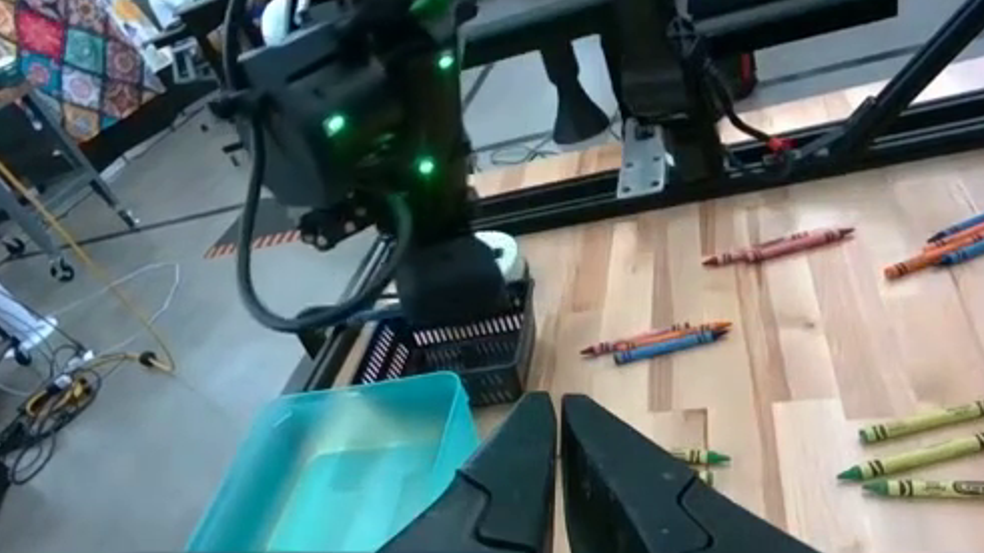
the yellow-green crayon located at (x=962, y=445) observed depth:
37 cm
claw alignment to the yellow-green crayon located at (x=962, y=445):
right by 26 cm, then down by 15 cm
the black basket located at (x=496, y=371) approach-axis distance ahead of gripper:
37 cm
lateral correction for the black basket:
left
